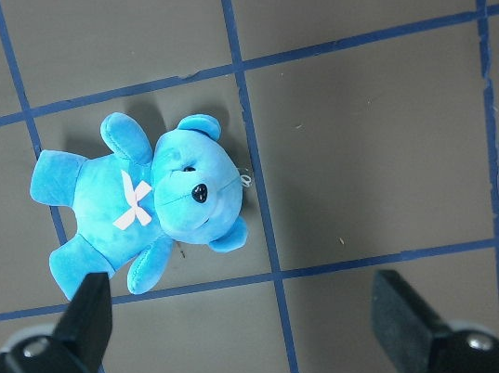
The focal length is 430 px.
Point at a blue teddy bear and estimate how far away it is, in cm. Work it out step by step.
Pixel: (147, 200)
Endpoints: (101, 123), (167, 262)
Span in pixels = √((167 - 101)² + (262 - 123)²) = 154 px
Actual span ≈ 15.3 cm
Depth = focal length × actual span / span in pixels = 430 × 15.3 / 154 = 42.7 cm
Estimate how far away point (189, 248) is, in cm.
48.2
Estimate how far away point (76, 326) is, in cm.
11.1
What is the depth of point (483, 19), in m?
0.416
